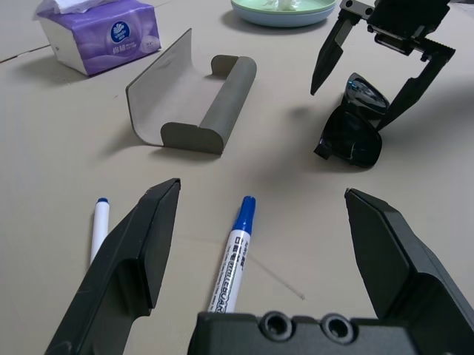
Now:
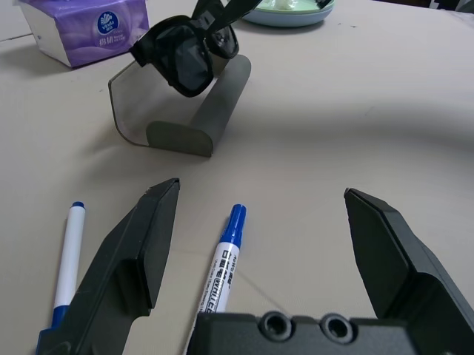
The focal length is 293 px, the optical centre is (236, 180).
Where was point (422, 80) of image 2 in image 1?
hidden
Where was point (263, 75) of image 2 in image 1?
[268, 75]
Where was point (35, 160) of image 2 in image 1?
[61, 161]
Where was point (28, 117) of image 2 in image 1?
[51, 123]
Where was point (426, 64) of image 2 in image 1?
hidden
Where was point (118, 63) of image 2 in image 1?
[133, 69]
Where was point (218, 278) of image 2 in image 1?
[231, 261]
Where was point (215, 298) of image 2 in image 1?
[230, 278]
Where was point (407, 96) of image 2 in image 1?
hidden
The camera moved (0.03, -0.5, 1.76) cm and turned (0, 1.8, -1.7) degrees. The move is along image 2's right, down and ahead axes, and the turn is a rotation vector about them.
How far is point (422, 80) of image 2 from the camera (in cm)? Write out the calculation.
Match in image 1: hidden, so can't triangulate
Estimated depth: about 36.7 cm
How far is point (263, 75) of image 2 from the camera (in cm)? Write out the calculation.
Match in image 1: (268, 75)
Lens distortion: small
Corrected for the turn = (268, 75) rotated by (0, -1.8, 1.7) degrees = (262, 76)
Disparity in x = 262 - 263 = -1 px, too small to triangulate
Estimated depth: about 36.1 cm
